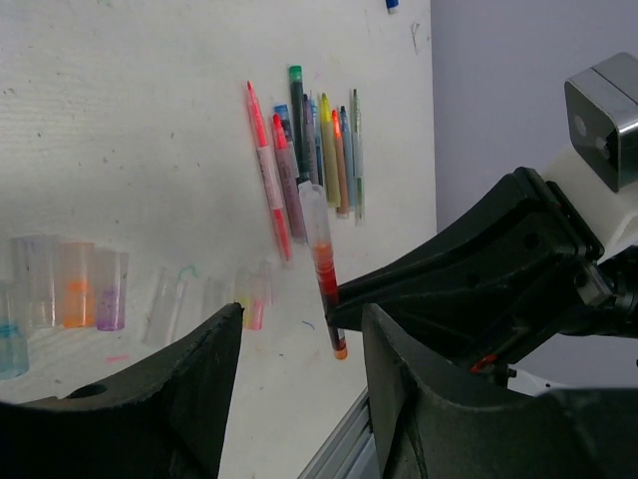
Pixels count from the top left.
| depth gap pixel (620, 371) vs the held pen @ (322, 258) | 0.493 m |
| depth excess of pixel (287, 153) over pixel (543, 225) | 0.133 m |
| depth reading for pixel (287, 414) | 0.336 m |
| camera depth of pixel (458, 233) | 0.203 m |
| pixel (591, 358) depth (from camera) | 0.700 m |
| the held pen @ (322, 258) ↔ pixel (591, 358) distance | 0.734 m |
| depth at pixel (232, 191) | 0.267 m |
